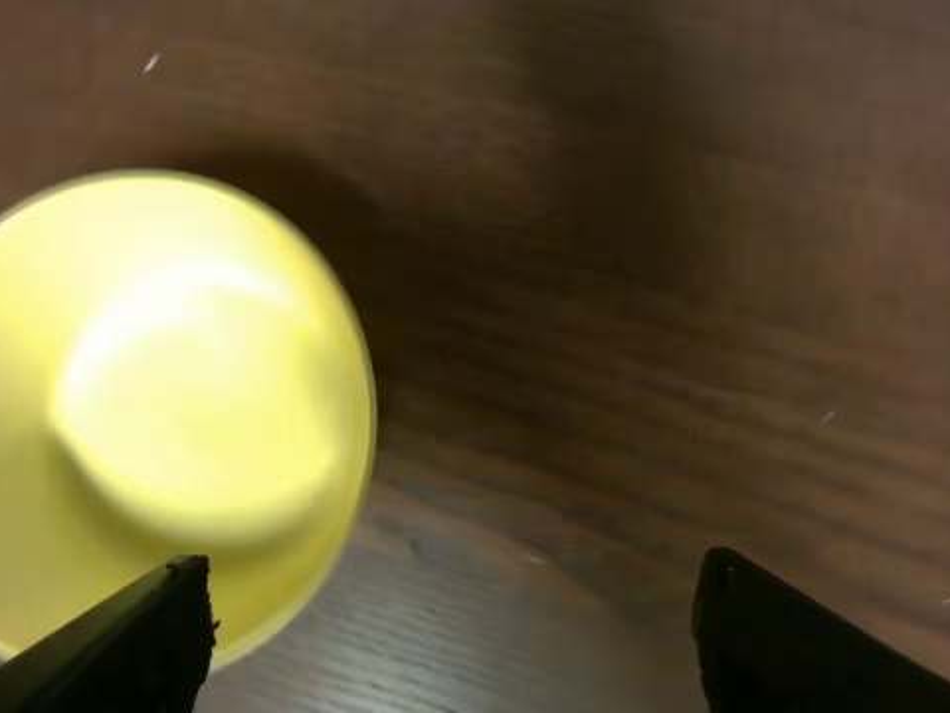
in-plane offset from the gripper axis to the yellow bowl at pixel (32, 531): 4 inches left / 2 inches down
